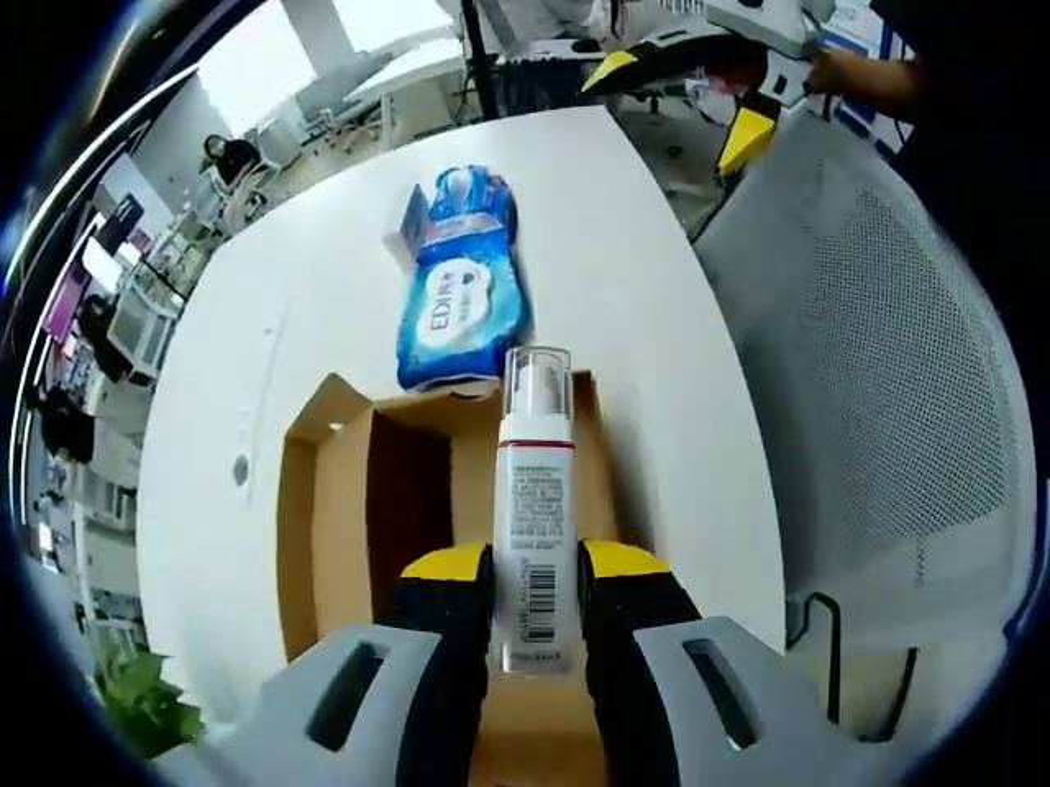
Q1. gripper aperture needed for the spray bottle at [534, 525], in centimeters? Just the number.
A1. 2.6

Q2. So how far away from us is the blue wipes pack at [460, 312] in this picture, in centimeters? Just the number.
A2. 31.0

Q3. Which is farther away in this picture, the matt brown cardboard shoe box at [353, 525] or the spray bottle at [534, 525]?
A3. matt brown cardboard shoe box

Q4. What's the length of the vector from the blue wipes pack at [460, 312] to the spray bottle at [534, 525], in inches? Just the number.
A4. 9.7

